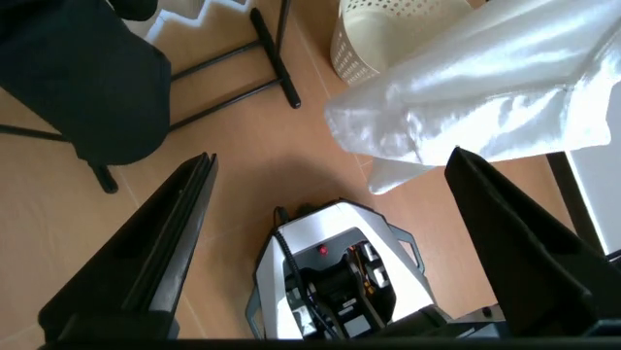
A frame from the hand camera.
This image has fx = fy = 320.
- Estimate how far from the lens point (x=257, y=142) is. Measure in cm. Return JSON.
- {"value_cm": 124.4}
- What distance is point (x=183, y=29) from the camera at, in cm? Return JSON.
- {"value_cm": 119.6}
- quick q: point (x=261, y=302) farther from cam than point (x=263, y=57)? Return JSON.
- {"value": false}
